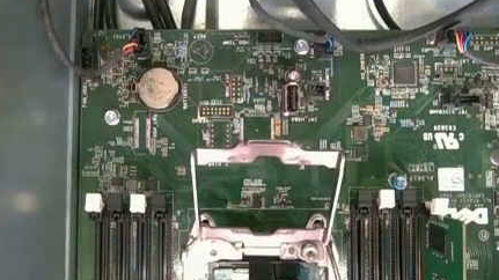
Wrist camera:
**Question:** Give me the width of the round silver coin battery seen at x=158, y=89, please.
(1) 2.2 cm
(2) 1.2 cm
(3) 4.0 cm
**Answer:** 1

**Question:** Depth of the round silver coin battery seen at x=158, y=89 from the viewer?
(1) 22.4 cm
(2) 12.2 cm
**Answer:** 1

